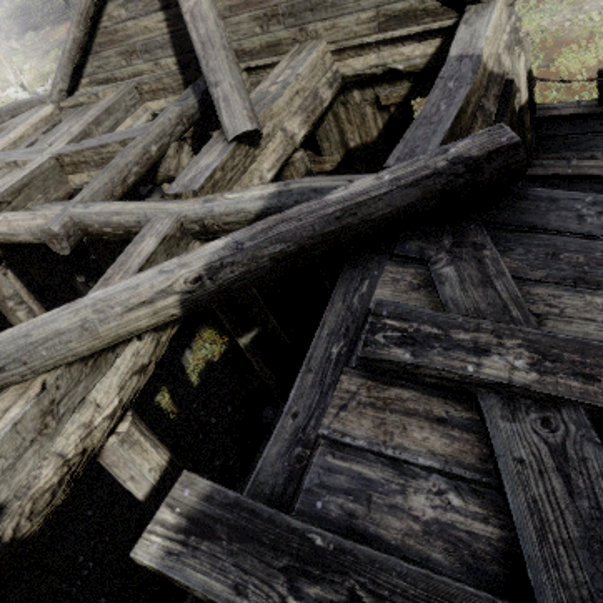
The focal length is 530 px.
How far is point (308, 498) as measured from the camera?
2671 mm

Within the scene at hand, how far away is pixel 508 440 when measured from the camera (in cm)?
270

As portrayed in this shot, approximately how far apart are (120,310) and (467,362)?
249cm

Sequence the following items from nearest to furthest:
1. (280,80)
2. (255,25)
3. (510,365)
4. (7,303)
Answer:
(510,365) → (280,80) → (7,303) → (255,25)

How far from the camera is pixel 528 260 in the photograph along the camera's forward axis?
3.71m

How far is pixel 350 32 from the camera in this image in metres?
8.16

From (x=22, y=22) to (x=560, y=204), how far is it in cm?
7541

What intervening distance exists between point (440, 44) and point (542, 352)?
20.7ft

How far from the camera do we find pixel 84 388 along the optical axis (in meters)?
4.36

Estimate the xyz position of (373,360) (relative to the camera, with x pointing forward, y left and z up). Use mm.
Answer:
(3150, -412, -354)

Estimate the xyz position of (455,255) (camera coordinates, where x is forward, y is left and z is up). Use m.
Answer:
(3.76, -1.04, 0.30)

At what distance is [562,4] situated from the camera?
17561 millimetres

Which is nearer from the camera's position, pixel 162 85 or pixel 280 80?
pixel 280 80

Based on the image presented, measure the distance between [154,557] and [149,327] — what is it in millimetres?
2003

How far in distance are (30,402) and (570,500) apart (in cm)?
362

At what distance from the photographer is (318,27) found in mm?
8274

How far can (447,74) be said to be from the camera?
20.3ft

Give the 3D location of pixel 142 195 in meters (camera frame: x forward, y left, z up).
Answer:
(13.09, 3.99, 2.60)

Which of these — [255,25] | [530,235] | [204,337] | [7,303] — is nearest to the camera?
[530,235]

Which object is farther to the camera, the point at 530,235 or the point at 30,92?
the point at 30,92

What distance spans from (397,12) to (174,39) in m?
3.91

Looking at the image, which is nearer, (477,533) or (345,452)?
(477,533)

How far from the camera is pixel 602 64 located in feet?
49.5
